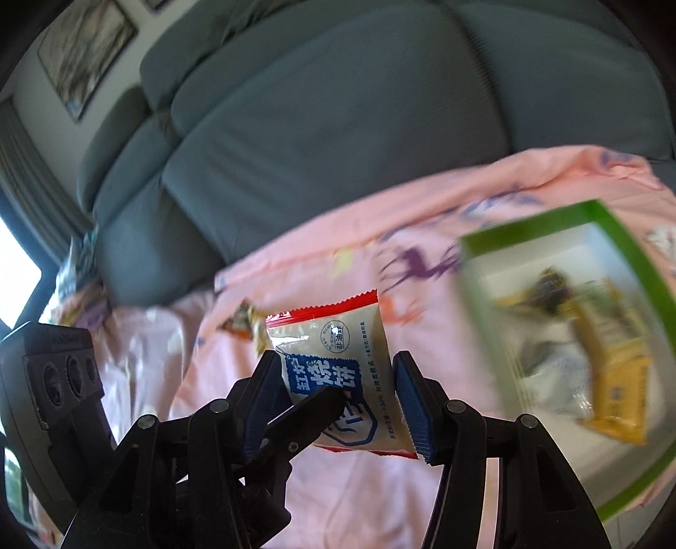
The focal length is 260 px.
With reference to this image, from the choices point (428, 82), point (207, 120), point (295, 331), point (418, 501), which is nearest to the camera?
point (295, 331)

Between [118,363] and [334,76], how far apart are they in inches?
36.54

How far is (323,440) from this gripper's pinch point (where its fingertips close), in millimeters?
51

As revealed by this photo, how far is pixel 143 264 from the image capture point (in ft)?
1.909

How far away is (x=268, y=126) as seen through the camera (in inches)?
14.58

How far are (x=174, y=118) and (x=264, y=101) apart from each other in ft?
1.202

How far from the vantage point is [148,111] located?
1.763 ft

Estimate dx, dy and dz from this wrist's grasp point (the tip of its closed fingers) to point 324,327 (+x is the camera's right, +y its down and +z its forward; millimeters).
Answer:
(-6, -19, -11)

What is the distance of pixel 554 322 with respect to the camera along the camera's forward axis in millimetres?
155

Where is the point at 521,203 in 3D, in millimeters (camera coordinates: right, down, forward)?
(271, -124, 296)

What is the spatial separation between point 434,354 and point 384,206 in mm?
248

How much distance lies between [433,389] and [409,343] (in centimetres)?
18.4

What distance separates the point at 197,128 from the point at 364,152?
35.3cm

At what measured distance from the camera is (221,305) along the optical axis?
49.8 cm

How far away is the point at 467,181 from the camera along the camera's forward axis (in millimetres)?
330

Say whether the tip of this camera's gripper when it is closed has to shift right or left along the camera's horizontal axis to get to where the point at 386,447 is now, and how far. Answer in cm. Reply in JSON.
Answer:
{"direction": "right", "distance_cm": 2.6}

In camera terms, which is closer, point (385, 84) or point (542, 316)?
point (542, 316)

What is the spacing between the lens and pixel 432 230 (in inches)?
13.75

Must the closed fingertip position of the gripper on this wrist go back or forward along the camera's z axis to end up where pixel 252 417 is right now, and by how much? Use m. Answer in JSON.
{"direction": "back", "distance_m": 0.056}

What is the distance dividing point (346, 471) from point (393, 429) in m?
0.134

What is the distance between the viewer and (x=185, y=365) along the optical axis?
433mm

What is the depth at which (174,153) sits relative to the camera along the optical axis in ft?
1.412

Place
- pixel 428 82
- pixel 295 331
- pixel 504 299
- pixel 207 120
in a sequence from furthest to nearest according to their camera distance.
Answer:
pixel 207 120
pixel 428 82
pixel 504 299
pixel 295 331

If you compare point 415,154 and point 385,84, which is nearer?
point 385,84

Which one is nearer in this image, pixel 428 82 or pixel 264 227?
pixel 428 82

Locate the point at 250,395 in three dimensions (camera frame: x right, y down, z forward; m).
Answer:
(-0.029, 0.037, 0.081)

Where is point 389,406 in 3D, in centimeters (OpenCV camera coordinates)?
(2.5, 5.6, 11.2)
